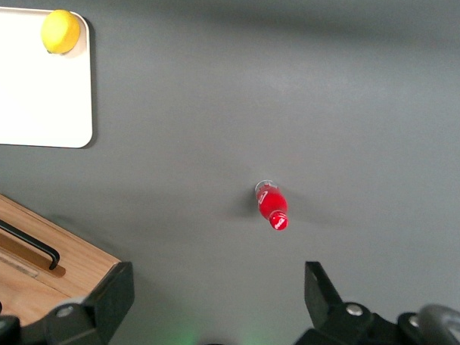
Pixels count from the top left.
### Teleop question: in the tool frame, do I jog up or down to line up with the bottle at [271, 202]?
It's down.

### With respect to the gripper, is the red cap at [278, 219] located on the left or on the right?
My answer: right.

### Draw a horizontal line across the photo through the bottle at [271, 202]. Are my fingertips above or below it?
The fingertips appear below the bottle at [271, 202] in the photo.

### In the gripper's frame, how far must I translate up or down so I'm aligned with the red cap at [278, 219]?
You'd move 7 cm down.

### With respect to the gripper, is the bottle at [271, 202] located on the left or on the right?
My answer: right.

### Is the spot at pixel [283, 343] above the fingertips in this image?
No.

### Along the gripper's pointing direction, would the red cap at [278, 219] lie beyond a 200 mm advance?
yes

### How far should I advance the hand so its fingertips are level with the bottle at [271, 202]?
The bottle at [271, 202]: 35 cm.

